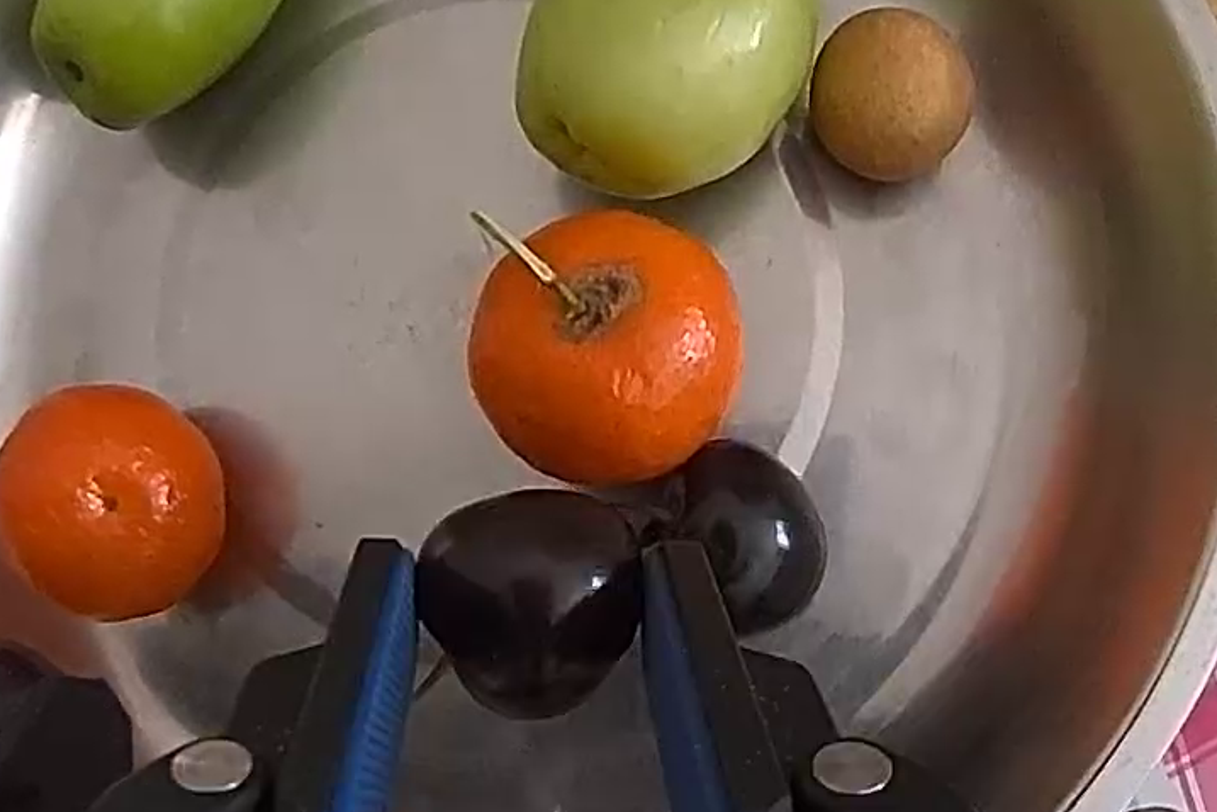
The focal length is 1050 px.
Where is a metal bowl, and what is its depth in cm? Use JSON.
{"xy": [1020, 367], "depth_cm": 14.7}
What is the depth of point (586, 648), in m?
0.118
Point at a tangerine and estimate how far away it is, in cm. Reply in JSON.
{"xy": [106, 490], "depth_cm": 14.3}
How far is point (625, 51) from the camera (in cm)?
13.6
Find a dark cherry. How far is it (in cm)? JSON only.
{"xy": [520, 581], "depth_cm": 11.8}
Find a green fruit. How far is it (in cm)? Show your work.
Pixel: (671, 36)
Edge pixels: (521, 39), (815, 39)
Apparent size = 815 - 521 = 294 px
True size ≈ 4.1 cm
Distance = focal length × true size / apparent size = 1050 × 4.1 / 294 = 14.6 cm
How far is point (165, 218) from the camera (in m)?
0.181
